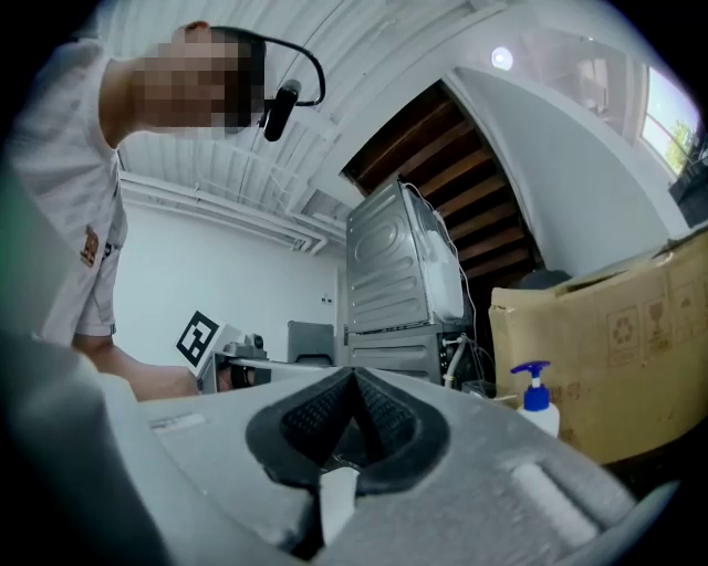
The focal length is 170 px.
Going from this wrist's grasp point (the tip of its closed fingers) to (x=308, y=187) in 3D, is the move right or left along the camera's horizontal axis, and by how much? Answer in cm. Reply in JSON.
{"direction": "left", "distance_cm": 50.8}

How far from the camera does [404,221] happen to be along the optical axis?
763 millimetres

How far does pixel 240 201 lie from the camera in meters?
1.915

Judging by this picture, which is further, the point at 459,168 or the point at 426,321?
the point at 459,168

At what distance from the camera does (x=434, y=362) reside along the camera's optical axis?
0.513 metres

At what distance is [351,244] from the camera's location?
106.1cm

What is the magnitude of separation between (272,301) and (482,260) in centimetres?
267.0

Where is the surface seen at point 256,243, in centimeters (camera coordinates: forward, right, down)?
(211.9, -139.6, -53.5)

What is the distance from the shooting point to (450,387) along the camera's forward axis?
17.85 inches

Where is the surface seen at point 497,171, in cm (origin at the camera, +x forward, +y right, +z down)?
(108.8, 129.2, -100.5)

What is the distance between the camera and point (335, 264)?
9.756ft

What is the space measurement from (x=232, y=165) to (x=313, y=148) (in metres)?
0.973

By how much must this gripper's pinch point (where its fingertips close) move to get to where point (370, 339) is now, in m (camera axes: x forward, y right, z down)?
(0.661, 0.075, 0.223)

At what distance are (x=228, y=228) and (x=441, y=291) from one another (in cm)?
256.6

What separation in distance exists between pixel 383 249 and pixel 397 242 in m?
0.088

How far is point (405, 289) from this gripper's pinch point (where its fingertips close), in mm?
614

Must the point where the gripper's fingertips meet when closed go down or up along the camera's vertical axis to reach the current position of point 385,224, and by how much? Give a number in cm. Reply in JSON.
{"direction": "up", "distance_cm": 35.6}

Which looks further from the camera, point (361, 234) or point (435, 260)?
point (361, 234)

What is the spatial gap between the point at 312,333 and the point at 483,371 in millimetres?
1870

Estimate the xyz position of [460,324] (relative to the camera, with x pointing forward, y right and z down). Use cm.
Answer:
(65.8, 46.5, 18.9)

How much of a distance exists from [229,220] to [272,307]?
1.293m

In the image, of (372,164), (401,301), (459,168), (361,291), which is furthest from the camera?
(372,164)

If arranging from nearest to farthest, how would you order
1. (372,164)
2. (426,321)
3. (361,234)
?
(426,321)
(361,234)
(372,164)

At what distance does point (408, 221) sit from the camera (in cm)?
74.6

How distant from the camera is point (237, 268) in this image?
6.060ft

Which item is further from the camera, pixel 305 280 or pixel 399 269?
pixel 305 280

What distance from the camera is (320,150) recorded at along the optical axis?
1269mm
